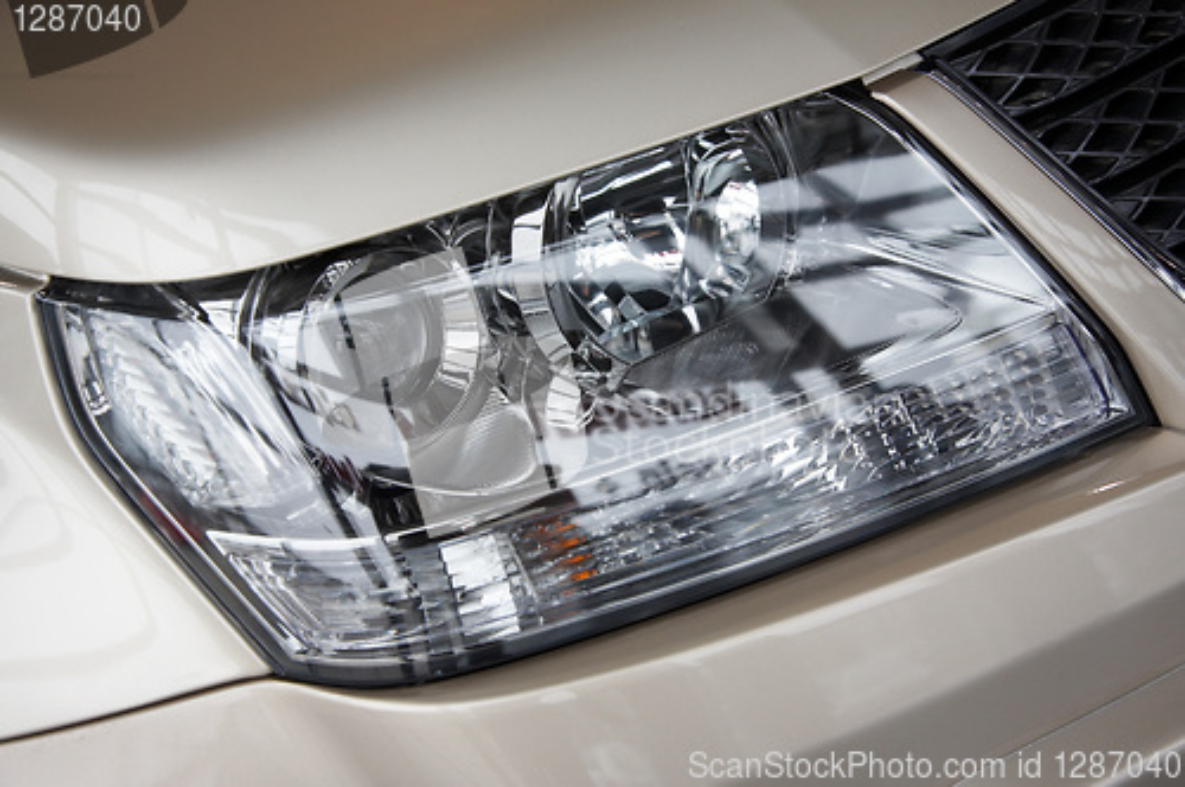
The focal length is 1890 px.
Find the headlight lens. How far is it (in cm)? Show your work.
Location: (584, 389)
Opposite edges: (119, 475), (1077, 314)
Size in pixels = √((1077 - 119)² + (475 - 314)²) = 971 px
True size ≈ 45.0 cm
Distance from the camera = focal length × true size / size in pixels = 1890 × 45.0 / 971 = 87.6 cm
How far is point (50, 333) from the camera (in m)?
0.84
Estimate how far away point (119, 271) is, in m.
0.84
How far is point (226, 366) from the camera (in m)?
0.85
